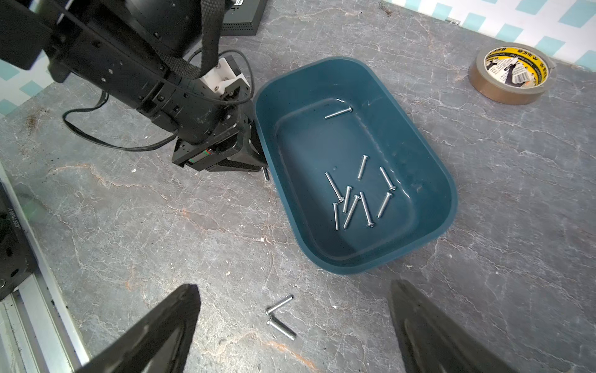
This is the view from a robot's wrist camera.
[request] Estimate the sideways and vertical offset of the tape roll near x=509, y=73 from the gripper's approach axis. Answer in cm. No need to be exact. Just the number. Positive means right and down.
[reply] [32, -8]
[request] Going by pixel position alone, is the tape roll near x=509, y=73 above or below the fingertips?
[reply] above
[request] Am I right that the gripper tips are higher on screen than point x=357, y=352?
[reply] yes
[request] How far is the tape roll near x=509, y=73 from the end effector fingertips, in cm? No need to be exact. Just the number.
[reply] 44
